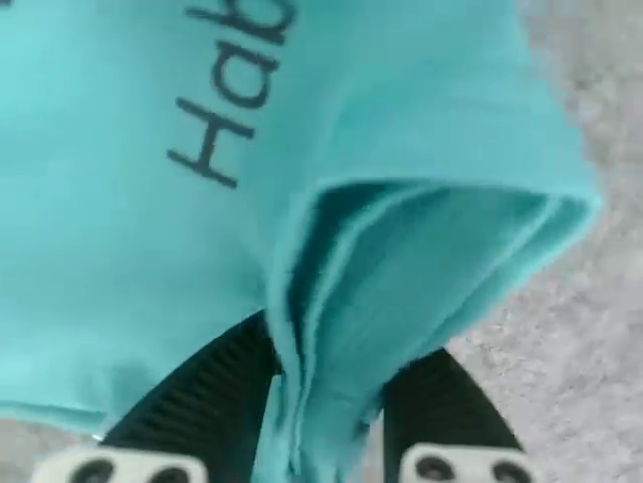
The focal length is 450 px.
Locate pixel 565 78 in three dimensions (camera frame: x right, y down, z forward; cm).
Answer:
(5.8, -4.0, 11.3)

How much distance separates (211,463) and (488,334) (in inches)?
4.17

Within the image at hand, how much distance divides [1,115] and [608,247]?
170 millimetres

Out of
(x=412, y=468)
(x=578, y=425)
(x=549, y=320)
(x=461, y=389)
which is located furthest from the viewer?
(x=578, y=425)

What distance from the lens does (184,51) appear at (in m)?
0.104

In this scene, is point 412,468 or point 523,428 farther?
point 523,428

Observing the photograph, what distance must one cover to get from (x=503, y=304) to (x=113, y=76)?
12.9 centimetres

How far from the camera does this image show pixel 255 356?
109 mm

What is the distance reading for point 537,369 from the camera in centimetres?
16.2

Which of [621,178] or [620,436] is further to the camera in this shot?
[620,436]

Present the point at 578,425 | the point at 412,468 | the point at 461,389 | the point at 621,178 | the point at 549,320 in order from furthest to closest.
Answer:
the point at 578,425, the point at 549,320, the point at 621,178, the point at 461,389, the point at 412,468

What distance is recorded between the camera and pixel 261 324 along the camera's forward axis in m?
0.119

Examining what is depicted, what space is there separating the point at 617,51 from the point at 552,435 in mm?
143

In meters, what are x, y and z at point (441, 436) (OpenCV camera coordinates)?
(0.020, 0.036, 0.084)

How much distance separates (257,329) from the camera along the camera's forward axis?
0.117 metres

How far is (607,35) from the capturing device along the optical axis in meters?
0.108

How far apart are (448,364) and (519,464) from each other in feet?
0.100

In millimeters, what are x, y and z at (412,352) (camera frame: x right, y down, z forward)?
(19, 26, 107)

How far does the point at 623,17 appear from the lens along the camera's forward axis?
106mm

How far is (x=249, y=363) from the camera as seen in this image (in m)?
0.106

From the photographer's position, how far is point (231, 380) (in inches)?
3.88

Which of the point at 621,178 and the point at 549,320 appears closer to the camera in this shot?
the point at 621,178

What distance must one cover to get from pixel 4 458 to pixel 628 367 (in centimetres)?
25.9
